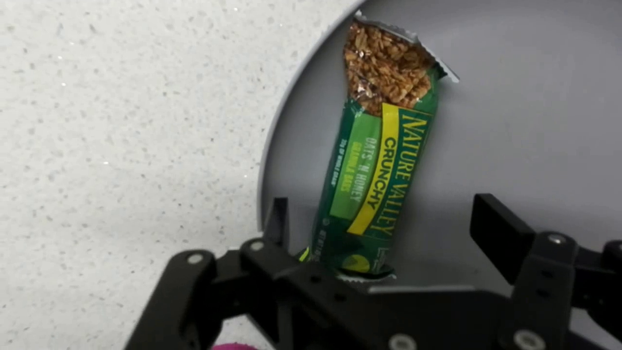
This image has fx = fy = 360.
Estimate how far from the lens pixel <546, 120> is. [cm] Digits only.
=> 19
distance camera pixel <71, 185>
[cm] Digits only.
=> 19
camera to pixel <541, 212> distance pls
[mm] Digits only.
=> 204
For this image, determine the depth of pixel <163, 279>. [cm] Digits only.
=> 10
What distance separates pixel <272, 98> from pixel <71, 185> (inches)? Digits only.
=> 5
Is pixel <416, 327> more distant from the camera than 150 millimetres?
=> Nope
